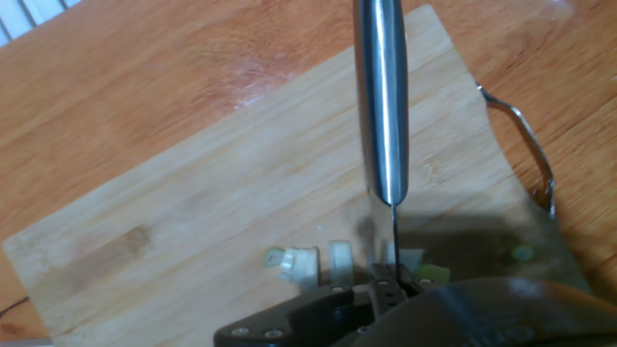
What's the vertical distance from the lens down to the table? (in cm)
31.3 cm.
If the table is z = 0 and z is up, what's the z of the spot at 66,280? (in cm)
1.8 cm.
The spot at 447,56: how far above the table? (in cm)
1.6 cm.
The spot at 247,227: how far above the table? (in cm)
1.6 cm.
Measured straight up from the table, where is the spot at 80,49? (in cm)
0.0 cm.
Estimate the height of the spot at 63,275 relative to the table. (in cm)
1.8 cm.
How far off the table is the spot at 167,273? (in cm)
1.7 cm.
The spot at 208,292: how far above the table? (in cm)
1.7 cm.
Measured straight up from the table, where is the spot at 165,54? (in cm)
0.0 cm.
